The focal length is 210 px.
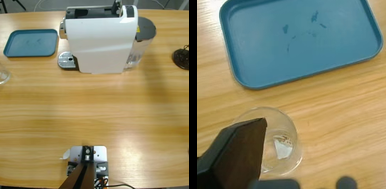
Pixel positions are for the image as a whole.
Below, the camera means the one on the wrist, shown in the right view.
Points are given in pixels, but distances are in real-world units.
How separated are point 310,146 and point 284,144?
1.45 inches

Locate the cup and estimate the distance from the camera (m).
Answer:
[279,148], 0.298 m

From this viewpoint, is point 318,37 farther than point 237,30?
No

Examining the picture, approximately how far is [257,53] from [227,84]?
0.215ft

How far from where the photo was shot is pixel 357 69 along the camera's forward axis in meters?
0.334

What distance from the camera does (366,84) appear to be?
0.321 m

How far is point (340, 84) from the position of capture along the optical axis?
328mm

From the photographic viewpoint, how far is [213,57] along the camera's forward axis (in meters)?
0.379

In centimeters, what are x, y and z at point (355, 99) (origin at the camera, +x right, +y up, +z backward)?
(9.5, -0.6, -31.4)

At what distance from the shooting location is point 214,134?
0.325 meters

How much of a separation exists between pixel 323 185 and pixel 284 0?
31.2 cm

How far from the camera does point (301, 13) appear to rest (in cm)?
39.0

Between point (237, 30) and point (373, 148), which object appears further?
point (237, 30)

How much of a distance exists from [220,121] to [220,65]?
0.299ft

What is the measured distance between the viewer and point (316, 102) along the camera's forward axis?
0.322 m

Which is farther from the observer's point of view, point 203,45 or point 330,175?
point 203,45

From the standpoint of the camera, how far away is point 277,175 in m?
0.285

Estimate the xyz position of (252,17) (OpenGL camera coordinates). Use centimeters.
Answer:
(-6.0, 12.3, -39.9)
